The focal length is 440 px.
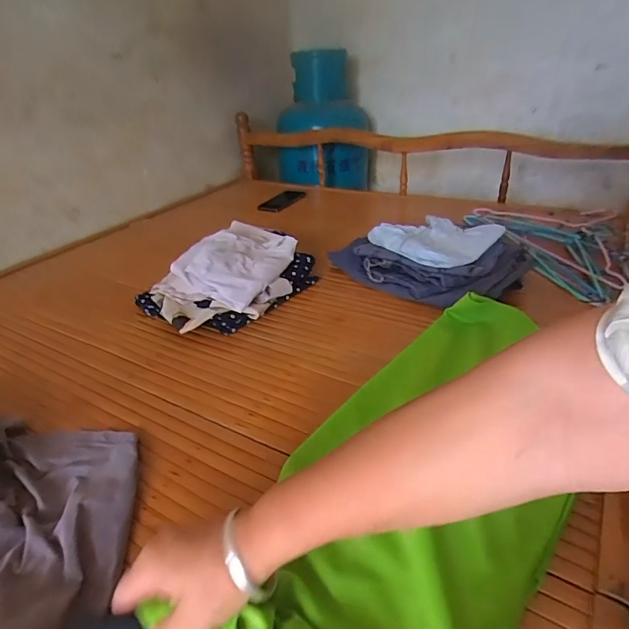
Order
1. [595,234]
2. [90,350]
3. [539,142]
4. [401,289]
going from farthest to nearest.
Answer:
[539,142]
[595,234]
[401,289]
[90,350]

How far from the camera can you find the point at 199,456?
48.6 centimetres

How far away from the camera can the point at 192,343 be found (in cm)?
68.0

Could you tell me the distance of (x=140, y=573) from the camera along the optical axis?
0.289 m

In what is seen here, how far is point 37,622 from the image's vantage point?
1.016 ft

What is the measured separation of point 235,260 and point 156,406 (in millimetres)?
274

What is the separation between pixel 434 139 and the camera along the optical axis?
119.8cm

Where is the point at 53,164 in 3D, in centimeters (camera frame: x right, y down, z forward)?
(-63.0, -36.1, 105.8)

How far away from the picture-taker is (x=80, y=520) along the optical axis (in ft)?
1.324

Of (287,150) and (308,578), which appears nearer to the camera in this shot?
(308,578)

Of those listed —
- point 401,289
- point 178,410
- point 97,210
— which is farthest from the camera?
point 97,210

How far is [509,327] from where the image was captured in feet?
2.156

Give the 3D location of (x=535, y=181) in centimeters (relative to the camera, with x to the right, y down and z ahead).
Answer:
(71.4, -43.1, 141.9)

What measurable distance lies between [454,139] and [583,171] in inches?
20.01

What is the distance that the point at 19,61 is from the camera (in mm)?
947

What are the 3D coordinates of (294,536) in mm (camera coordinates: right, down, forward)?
(-12, 140, 277)

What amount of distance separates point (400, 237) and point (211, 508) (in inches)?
22.06

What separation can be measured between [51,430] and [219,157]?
1.127m

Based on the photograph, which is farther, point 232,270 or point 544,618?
point 232,270

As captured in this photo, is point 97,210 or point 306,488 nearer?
point 306,488

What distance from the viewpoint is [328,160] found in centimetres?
147.4

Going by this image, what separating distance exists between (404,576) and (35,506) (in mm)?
357

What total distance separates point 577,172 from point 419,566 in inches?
55.61
